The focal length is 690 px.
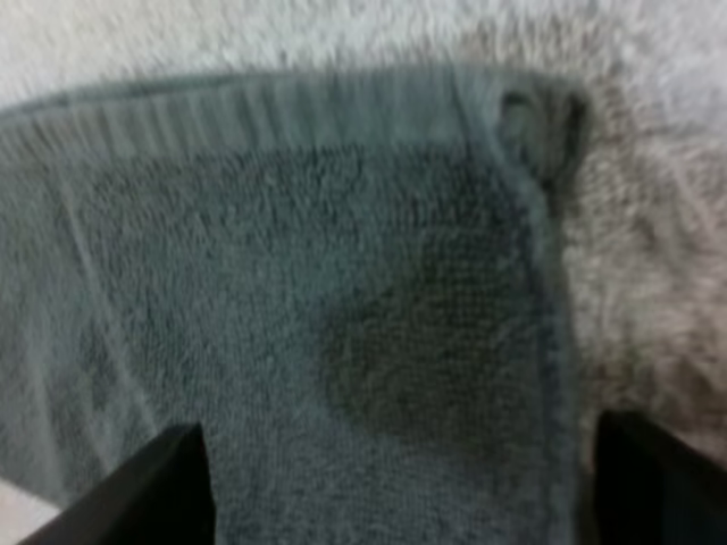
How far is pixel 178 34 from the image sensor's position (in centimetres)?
17.2

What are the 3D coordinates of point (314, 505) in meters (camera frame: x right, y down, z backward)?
(-0.014, 0.055, -0.172)

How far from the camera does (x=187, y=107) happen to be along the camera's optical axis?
0.530 feet

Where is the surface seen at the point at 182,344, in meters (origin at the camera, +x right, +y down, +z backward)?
(-0.051, 0.017, -0.188)

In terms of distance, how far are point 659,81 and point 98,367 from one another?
18.2 cm

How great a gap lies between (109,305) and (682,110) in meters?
0.164

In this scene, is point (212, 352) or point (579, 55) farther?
point (212, 352)

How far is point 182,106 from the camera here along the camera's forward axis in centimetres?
16.3

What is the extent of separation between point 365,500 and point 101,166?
11.1 cm

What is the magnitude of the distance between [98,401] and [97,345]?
20 millimetres

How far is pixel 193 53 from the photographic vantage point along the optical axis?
0.561 feet

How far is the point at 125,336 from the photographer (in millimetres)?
203

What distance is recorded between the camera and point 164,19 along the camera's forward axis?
17.1 centimetres

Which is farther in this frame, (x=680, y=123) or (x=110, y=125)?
(x=110, y=125)

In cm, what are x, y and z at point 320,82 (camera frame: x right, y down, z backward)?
(-1.0, -4.1, -14.0)

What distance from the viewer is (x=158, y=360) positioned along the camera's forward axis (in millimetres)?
196

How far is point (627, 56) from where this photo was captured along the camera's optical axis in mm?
97

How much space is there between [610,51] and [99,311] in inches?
6.47

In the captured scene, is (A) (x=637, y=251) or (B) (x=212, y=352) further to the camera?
(B) (x=212, y=352)

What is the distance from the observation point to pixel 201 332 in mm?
182
